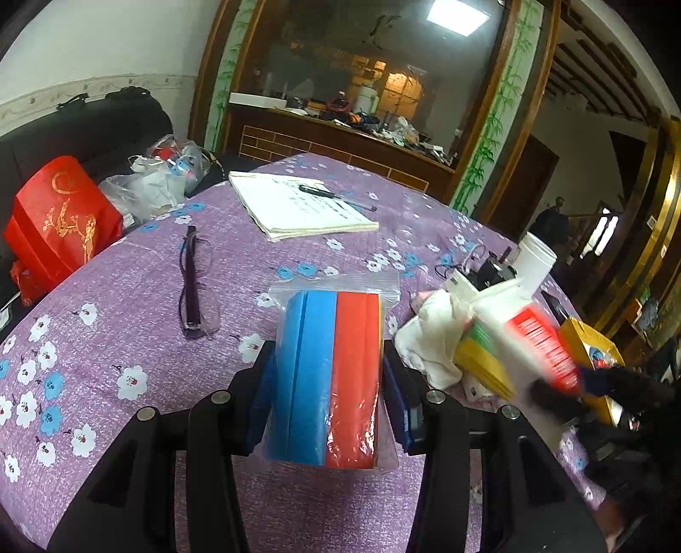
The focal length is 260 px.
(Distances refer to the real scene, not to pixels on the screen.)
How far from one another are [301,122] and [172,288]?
3.751 ft

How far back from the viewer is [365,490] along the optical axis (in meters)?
0.113

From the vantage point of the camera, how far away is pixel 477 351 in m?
0.184

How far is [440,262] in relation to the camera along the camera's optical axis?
0.377 m

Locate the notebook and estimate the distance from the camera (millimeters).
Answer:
(298, 209), 360 millimeters

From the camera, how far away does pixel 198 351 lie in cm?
15.7

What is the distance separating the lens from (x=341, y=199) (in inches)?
17.75

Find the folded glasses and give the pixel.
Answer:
(192, 289)

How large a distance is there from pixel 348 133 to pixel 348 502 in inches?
48.46

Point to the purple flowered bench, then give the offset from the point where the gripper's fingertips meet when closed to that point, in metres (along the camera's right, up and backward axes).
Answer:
(128,298), offset (-0.157, 0.019, -0.033)

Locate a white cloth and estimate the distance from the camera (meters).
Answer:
(430, 336), 0.201 meters

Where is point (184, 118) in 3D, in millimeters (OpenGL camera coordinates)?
(-879, 987, -1224)

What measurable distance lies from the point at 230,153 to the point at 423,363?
4.604 feet

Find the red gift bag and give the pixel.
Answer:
[60, 221]

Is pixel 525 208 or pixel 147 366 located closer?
pixel 147 366

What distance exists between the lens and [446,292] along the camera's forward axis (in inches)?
9.65

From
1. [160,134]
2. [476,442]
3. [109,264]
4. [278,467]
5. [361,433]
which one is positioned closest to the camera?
[476,442]

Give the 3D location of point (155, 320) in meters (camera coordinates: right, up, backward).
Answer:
(-0.125, -0.031, -0.161)

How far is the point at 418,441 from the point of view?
0.064m

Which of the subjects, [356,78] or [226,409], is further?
[356,78]

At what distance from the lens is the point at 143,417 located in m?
0.060

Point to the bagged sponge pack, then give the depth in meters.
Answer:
[328, 379], 0.096 meters

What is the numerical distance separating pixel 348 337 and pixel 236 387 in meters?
0.048
